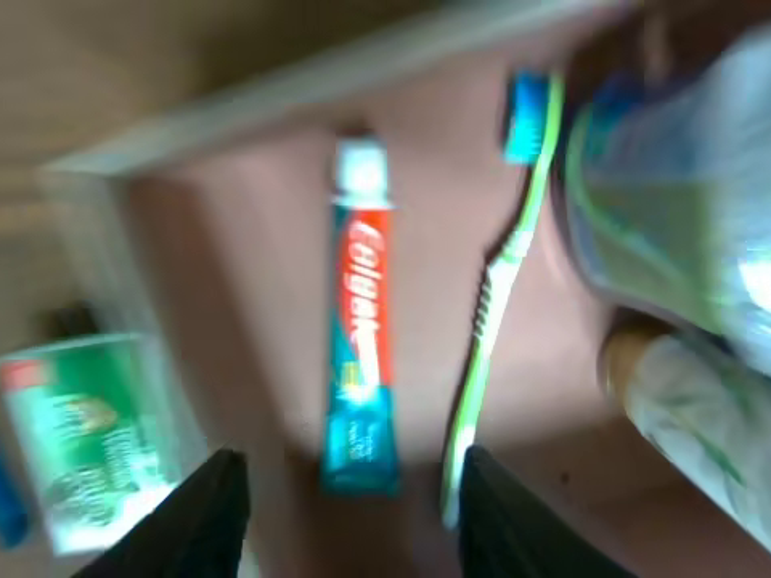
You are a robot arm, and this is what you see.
(1) The bottle: left or right of the hand?
Solution: right
(2) Estimate the camera's range to the toothbrush.
Solution: 215 mm
(3) Does the hand's line of travel pass the tube at a distance of 20 mm or less? Return a boolean.
Solution: false
(4) What's the range from the camera to the tube?
Solution: 204 mm
(5) How much lateral travel brings the tool tip in line with the toothbrush?
Solution: 65 mm right
(6) How far must the end effector move forward until its tips are level with the bottle?
Solution: 43 mm
